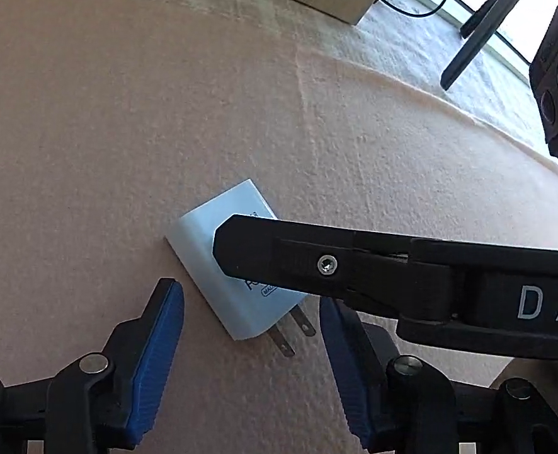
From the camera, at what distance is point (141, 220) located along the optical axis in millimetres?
138

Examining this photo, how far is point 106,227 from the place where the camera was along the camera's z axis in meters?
0.13

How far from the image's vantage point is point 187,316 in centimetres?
13.6

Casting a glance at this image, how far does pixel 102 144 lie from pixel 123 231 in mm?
37

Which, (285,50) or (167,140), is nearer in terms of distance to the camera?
(167,140)

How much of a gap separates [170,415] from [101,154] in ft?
0.33

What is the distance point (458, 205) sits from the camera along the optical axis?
0.26 m

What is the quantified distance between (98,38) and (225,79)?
6.7 cm

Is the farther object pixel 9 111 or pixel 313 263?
pixel 9 111

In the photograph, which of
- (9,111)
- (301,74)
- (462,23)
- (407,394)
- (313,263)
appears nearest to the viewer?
(407,394)

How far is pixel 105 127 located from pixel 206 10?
0.10m

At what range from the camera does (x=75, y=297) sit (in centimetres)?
11.6

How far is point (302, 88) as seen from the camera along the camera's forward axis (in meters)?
0.21

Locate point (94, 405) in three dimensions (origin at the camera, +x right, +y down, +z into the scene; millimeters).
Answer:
(-37, 38, 67)

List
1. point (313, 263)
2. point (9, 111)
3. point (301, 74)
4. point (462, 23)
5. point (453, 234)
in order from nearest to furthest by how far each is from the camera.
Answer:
point (313, 263)
point (9, 111)
point (301, 74)
point (453, 234)
point (462, 23)

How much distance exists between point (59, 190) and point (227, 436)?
0.11 metres

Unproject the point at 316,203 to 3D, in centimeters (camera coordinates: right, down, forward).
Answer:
(1.8, -1.1, 18.6)

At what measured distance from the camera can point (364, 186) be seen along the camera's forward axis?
0.21 meters

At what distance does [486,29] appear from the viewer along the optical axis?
0.954 feet

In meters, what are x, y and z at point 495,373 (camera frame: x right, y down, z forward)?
(0.152, 0.106, 0.228)

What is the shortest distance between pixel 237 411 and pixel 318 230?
8.0 cm

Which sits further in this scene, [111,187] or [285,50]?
[285,50]

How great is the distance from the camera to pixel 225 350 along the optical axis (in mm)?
139
